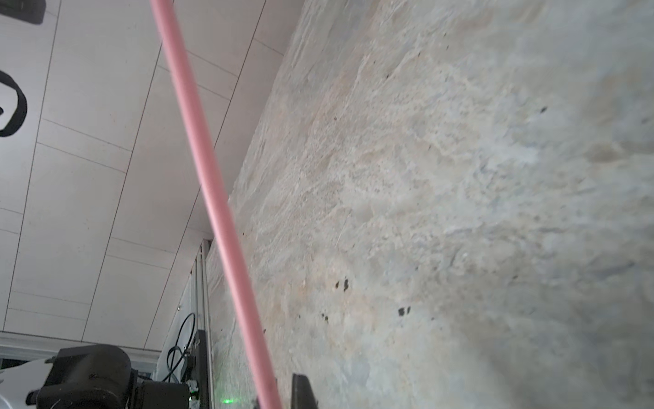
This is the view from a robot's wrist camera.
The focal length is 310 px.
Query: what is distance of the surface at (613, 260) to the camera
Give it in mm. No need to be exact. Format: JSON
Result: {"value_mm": 99}
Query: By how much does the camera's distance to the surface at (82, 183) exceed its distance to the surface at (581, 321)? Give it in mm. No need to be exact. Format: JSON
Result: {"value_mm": 373}
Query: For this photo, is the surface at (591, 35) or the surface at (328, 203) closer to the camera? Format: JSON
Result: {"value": "surface at (591, 35)"}
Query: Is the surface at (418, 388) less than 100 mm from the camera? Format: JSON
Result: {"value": false}
